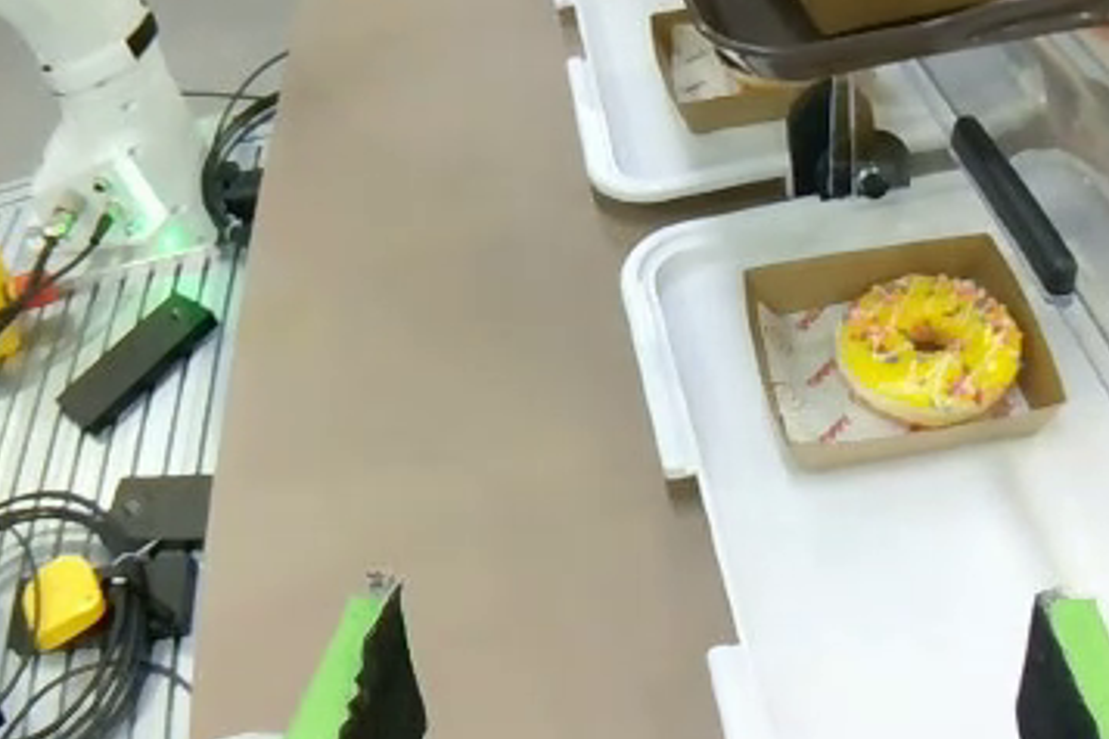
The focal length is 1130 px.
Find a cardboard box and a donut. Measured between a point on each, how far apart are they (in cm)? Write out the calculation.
Cardboard box: pixel (818, 284), depth ≈ 62.2 cm
Donut: pixel (927, 352), depth ≈ 56.6 cm
Difference across the image ≈ 6.0 cm
Depth difference = 62.2 - 56.6 = 5.6 cm
Straight-line distance = √(difference across the image² + depth difference²) = √(6.0² + 5.6²) = 8.2 cm
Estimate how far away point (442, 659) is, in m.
0.507
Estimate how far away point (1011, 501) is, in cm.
51.8
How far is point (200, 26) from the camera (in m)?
2.967
